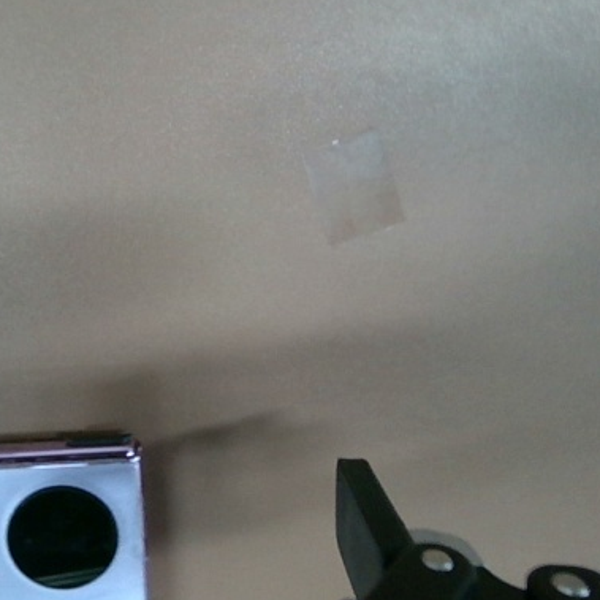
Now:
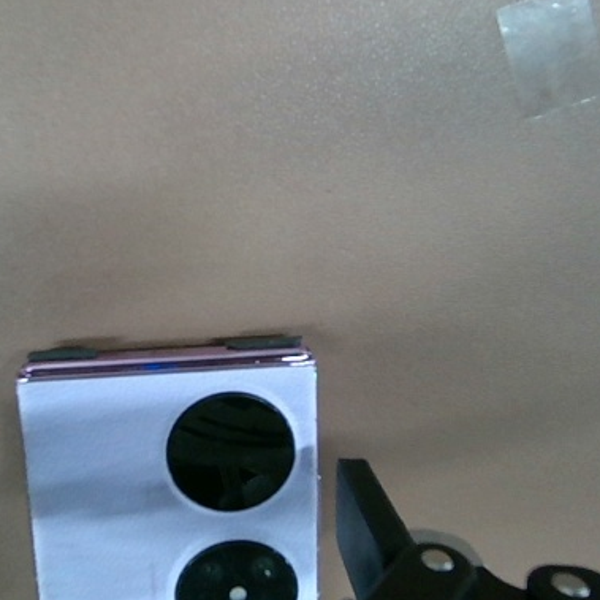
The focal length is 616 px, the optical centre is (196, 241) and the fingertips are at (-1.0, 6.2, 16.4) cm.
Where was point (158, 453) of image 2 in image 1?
[1, 539]
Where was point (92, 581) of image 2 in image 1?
out of view
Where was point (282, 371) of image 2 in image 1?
[107, 467]
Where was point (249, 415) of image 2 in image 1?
[75, 508]
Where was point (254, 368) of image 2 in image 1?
[82, 464]
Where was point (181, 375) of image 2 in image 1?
[20, 470]
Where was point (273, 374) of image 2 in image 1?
[99, 469]
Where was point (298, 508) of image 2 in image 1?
[124, 587]
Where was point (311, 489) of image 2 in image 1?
[136, 570]
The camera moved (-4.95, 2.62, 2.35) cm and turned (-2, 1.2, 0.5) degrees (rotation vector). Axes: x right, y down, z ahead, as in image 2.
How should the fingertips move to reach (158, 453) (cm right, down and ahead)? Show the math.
In image 1: (1, 539)
Lens distortion: small
Without the rotation = (1, 539) rotated by (2, -1.2, -0.5) degrees = (-8, 517)
Disparity in x = -8 − 158 = -166 px
Pixels from centre = -8 − 196 = -204 px
Depth = (focal length × move right − pixels from centre × move ahead) ÷ disparity = (616 × (-4.95) − (-204) × 2.35) ÷ (-166) = (-3049.2 − (-479.4)) ÷ (-166) = -2569.8 ÷ (-166) = 15.5 cm
Right of the camera = (x − centre x) × depth ÷ focal length = (158 − 196) × 15.5 ÷ 616 = -1.0 cm
Down from the camera = (y − centre y) × depth ÷ focal length = (453 − 241) × 15.5 ÷ 616 = 5.3 cm
From the fingertips = (right, down, depth) − fingertips = (-1.0, 5.3, 15.5) − (-1.0, 6.2, 16.4) = (0.0, -0.9, -0.9) cm
Is that point where the fingertips would close? yes
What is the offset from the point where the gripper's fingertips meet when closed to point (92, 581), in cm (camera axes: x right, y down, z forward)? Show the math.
In image 1: out of view, so can't triangulate
Depth by eye ≈ 15.8 cm
Right of the camera = (x − centre x) × depth ÷ focal length = (92 − 196) × 15.8 ÷ 616 = -2.7 cm
Down from the camera = (y − centre y) × depth ÷ focal length = (581 − 241) × 15.8 ÷ 616 = 8.7 cm
From the fingertips = (right, down, depth) − fingertips = (-2.7, 8.7, 15.8) − (-1.0, 6.2, 16.4) = (-1.7, 2.5, -0.6) cm
Is that point where the fingertips would close? no
